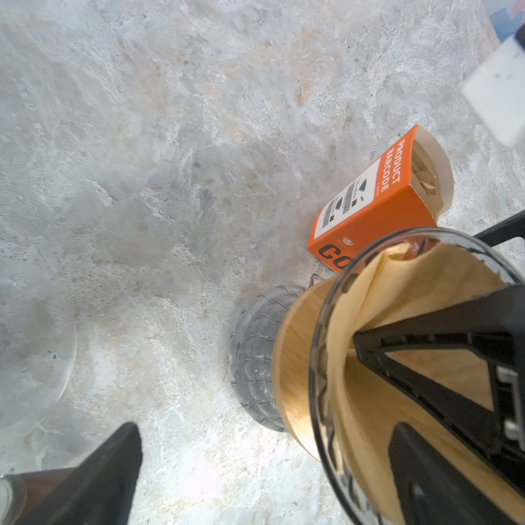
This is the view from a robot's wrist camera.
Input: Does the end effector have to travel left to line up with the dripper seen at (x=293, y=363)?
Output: Nope
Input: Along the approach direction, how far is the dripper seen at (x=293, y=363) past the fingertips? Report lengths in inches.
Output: 2 inches
